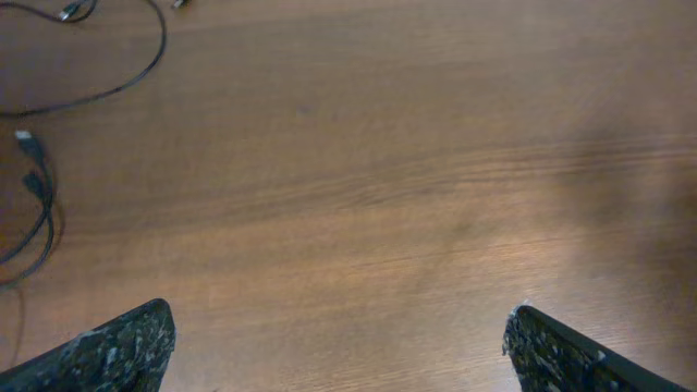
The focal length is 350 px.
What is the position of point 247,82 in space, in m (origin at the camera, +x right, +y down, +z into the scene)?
(-0.126, -0.141, 0.433)

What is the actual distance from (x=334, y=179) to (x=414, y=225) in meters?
0.099

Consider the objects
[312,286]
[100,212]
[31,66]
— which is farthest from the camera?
[31,66]

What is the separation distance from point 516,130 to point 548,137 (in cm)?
3.6

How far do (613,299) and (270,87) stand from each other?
43.4 cm

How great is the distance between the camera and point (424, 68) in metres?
0.440

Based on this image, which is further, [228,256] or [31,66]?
[31,66]

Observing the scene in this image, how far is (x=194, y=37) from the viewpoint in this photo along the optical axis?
0.459 metres

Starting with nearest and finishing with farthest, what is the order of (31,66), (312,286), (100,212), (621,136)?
(312,286)
(100,212)
(621,136)
(31,66)

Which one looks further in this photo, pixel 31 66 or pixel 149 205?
pixel 31 66

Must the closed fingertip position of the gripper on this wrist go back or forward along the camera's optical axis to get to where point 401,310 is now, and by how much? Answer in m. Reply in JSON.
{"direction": "forward", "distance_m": 0.243}

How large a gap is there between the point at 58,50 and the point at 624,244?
708 mm

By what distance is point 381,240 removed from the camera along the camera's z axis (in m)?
0.362

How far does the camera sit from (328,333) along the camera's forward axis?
331mm

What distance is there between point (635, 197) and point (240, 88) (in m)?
0.465

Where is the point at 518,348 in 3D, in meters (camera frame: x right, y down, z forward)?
(0.045, 0.040, 0.093)

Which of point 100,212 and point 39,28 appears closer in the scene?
point 100,212

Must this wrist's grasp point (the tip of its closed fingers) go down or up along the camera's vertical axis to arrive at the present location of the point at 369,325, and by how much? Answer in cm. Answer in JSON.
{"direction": "down", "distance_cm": 8.7}

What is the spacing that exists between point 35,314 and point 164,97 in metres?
0.262

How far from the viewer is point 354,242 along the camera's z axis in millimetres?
362

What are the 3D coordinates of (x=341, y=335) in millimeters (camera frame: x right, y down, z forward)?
(-8, 130, 330)

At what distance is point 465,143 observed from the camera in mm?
402

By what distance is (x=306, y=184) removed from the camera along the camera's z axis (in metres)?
0.384

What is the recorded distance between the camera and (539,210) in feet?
1.225

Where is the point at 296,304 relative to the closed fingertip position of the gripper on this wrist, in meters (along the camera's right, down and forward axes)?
(-0.050, 0.070, 0.245)

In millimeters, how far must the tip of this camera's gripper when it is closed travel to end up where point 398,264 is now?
265

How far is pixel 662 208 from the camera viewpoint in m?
0.375
